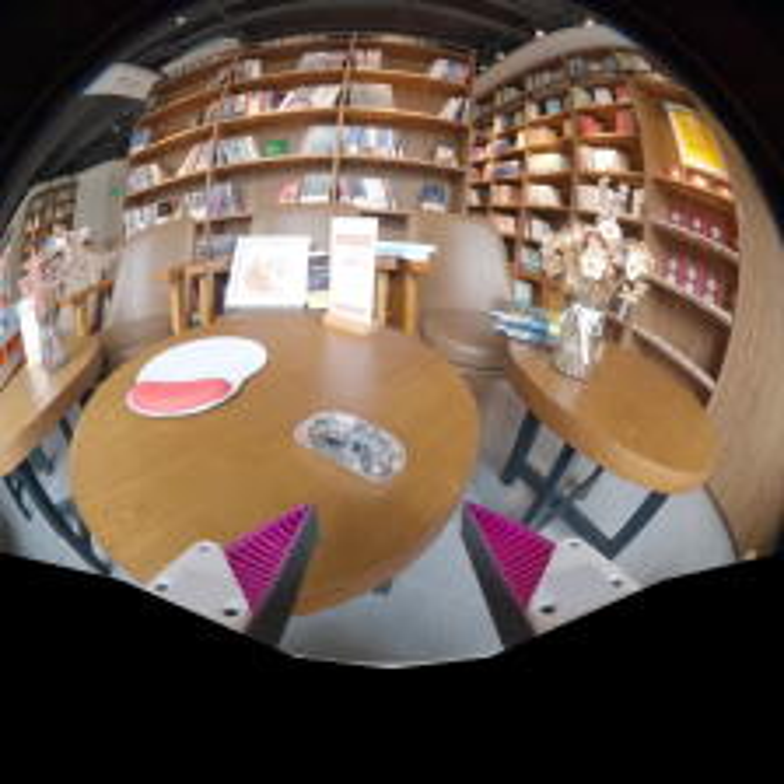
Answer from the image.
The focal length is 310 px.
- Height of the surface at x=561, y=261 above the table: 20.3 cm
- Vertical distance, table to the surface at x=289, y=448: 0.0 cm
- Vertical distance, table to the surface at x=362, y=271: 12.0 cm
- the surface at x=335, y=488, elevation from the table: 0.0 cm
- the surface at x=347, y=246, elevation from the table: 16.3 cm
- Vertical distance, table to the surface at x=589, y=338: 8.4 cm
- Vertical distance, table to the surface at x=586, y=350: 6.1 cm
